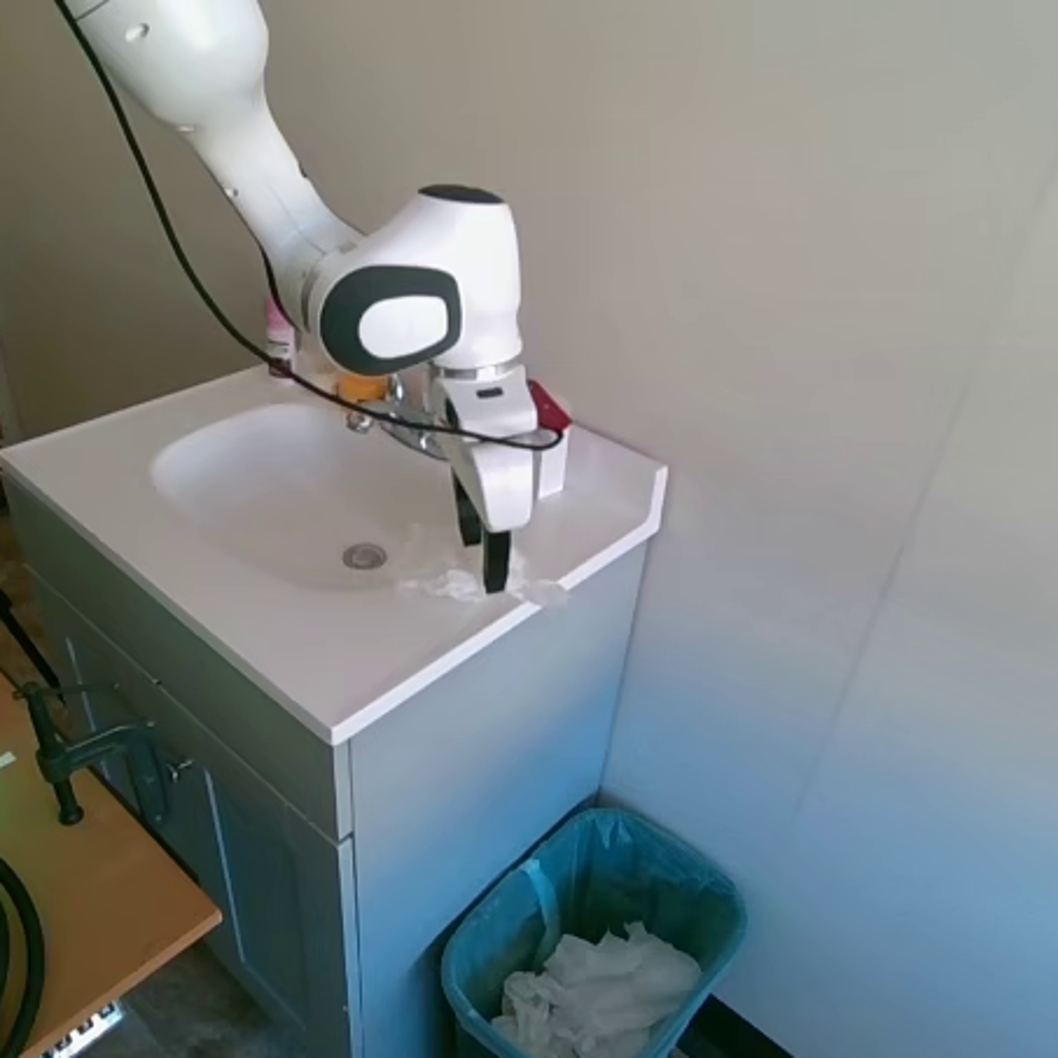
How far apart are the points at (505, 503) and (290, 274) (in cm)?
25.2
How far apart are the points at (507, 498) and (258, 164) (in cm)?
32.0
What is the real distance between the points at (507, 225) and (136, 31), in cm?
28.5
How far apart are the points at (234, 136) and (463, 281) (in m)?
0.196
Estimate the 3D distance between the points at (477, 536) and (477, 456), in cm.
20.2
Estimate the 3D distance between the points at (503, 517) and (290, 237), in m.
0.285
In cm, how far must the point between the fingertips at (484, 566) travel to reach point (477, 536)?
4.2
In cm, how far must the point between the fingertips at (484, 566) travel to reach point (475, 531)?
4.4
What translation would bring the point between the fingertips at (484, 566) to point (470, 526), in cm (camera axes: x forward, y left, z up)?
2.1, 1.3, 3.9
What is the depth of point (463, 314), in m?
0.713
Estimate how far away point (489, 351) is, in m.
0.737
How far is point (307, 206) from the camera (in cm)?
73.9
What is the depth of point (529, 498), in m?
0.750
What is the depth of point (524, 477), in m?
0.740
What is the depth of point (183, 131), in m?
0.634
